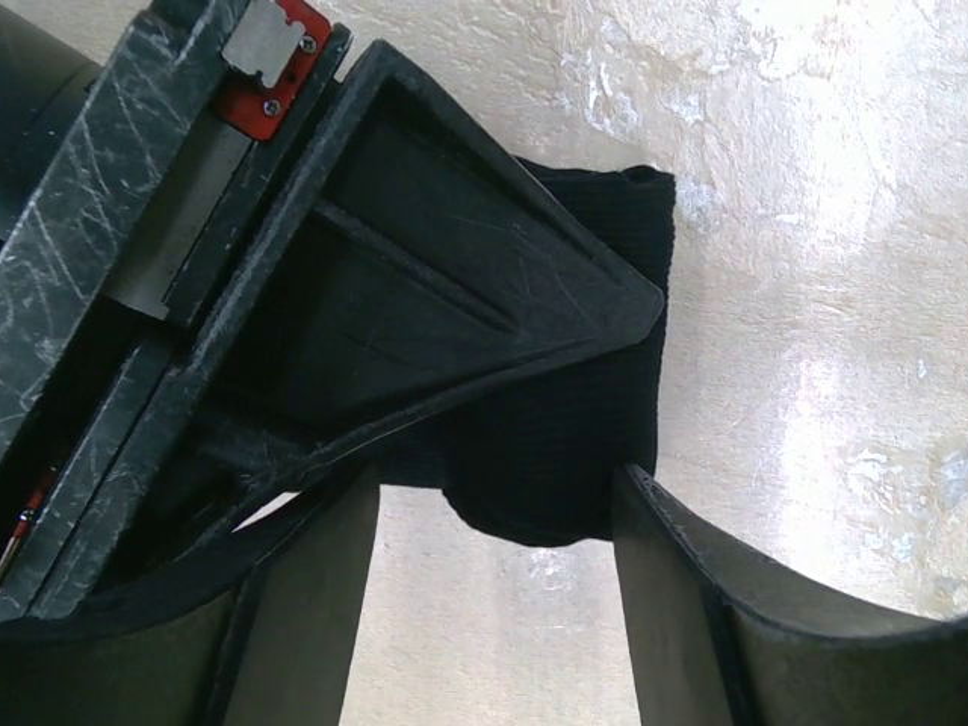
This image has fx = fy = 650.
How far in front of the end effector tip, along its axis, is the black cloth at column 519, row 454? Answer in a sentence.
It's 0.5 cm.
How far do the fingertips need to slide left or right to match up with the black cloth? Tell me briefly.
Estimate: 0.6 cm to the right.
